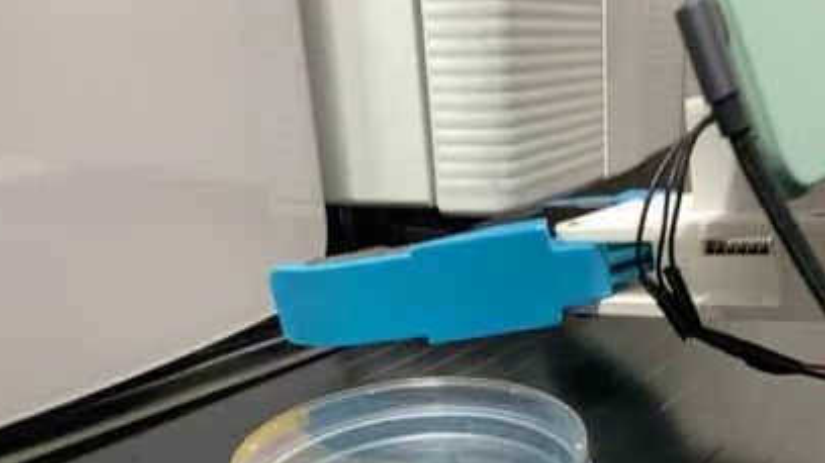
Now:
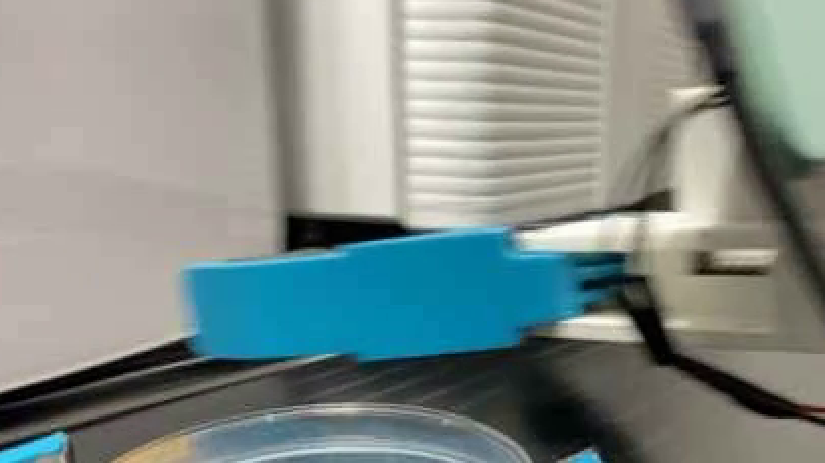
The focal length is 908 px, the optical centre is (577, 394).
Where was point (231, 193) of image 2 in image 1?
[283, 191]
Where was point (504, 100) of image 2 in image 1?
[519, 88]
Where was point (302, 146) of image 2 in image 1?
[337, 141]
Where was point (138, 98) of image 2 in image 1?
[202, 114]
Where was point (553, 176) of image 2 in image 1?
[564, 152]
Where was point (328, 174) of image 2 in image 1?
[362, 165]
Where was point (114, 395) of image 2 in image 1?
[206, 381]
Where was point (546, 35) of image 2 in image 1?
[553, 22]
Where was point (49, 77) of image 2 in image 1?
[130, 105]
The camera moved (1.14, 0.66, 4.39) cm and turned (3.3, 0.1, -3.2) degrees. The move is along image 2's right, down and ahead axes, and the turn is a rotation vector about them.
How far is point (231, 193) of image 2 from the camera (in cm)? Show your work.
In image 1: (283, 191)
Lens distortion: small
Corrected for the turn = (283, 191) rotated by (-3.3, -0.1, 3.2) degrees = (295, 229)
Shift in x = 295 − 231 = 64 px
Pixels from centre = 295 − 577 = -282 px
Depth = (focal length × move right − pixels from centre × move ahead) / shift = (908 × 1.14 − (-282) × 4.39) / 64 = (1035.12 − (-1237.98)) / 64 = 2273.1 / 64 = 35.5 cm
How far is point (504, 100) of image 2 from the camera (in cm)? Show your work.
In image 1: (519, 88)
Lens distortion: small
Corrected for the turn = (519, 88) rotated by (-3.3, -0.1, 3.2) degrees = (534, 142)
Shift in y = 142 − 100 = 42 px
Pixels from centre = 142 − 394 = -252 px
Depth = (focal length × move down − pixels from centre × move ahead) / shift = (908 × 0.66 − (-252) × 4.39) / 42 = (599.28 − (-1106.28)) / 42 = 1705.56 / 42 = 40.6 cm
